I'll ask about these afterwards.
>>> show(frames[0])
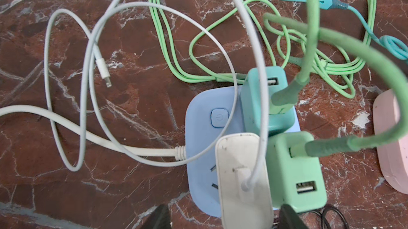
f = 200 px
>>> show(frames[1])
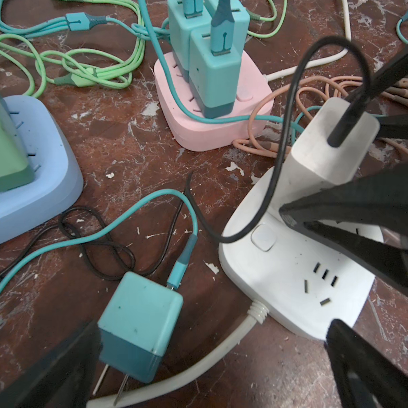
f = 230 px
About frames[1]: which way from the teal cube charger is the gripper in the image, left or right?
right

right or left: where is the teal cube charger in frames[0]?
right

